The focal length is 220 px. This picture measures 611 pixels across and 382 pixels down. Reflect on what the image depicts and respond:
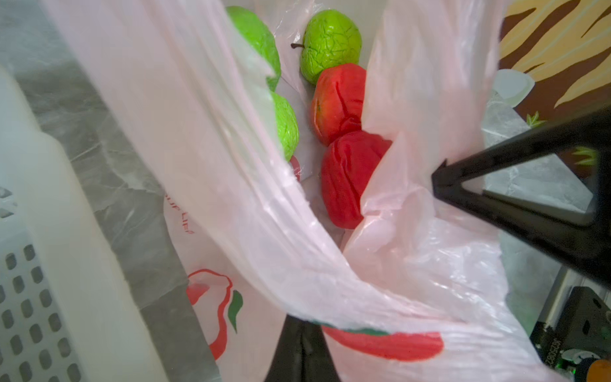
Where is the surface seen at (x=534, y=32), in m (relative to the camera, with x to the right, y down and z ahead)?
(0.330, -0.214, 0.327)

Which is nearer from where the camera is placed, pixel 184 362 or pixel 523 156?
pixel 523 156

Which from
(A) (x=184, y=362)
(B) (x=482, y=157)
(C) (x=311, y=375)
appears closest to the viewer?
(C) (x=311, y=375)

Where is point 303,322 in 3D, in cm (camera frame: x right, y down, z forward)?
(-0.1, 4.4, 7.9)

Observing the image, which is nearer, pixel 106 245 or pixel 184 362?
pixel 106 245

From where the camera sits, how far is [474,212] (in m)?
0.115

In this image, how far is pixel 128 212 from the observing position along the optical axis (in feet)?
0.555

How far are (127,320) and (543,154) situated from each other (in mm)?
157

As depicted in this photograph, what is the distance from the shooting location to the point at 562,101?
34.3cm

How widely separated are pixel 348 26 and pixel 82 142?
25.2 cm

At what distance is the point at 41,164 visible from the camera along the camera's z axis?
76 millimetres

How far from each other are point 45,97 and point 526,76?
23.71 inches

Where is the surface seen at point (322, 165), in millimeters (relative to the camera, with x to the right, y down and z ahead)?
(15, -21, 195)

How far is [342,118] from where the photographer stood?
0.197 meters

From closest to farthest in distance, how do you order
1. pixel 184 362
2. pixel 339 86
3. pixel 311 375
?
pixel 311 375 < pixel 184 362 < pixel 339 86

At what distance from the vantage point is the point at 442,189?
124mm

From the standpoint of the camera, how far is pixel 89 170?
17.1 cm

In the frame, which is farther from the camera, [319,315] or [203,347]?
[203,347]

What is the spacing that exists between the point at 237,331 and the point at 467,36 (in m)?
0.208

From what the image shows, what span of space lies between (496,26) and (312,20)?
0.568 ft

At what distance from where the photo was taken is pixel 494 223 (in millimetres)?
110

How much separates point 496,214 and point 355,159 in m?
0.093

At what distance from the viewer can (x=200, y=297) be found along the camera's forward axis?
0.538 ft
